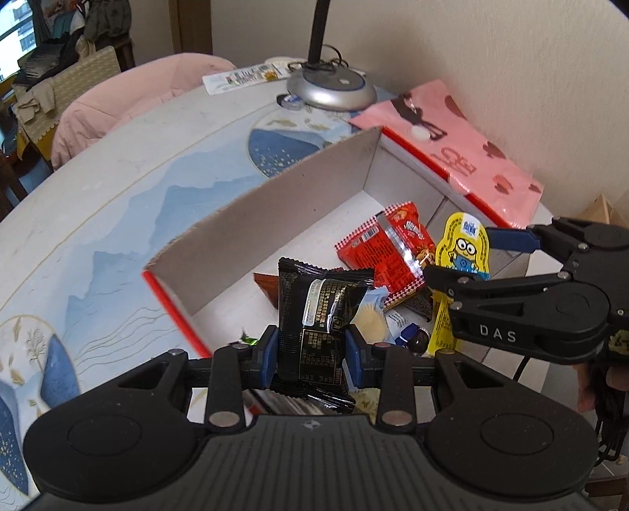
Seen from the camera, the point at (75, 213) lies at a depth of thirty-three centimetres.
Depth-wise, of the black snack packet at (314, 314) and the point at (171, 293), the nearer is the black snack packet at (314, 314).
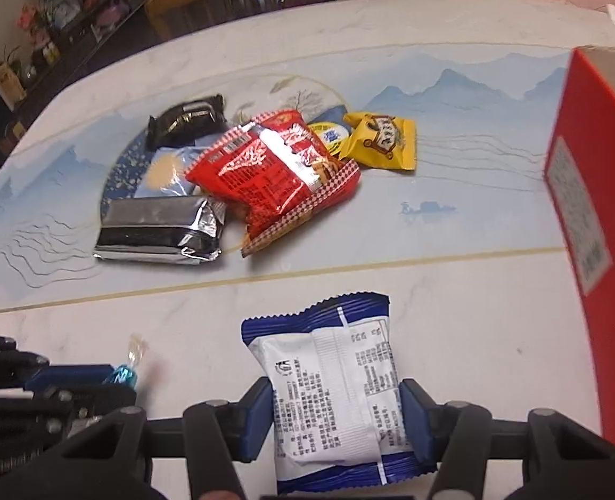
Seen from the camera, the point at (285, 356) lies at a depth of fifteen centimetres.
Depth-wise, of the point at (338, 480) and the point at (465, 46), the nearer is the point at (338, 480).
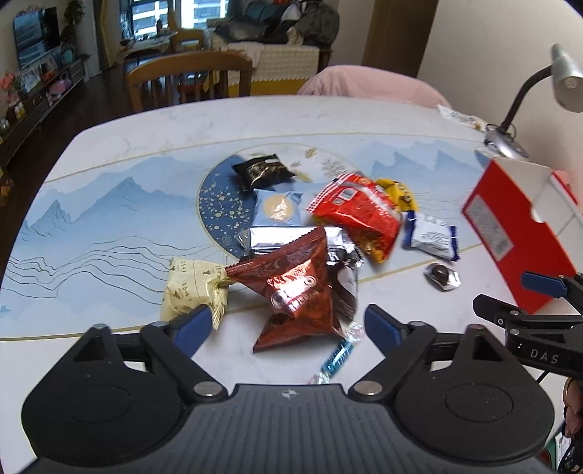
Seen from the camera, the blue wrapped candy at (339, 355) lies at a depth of twenty-two centimetres.
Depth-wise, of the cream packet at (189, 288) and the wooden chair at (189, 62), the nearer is the cream packet.
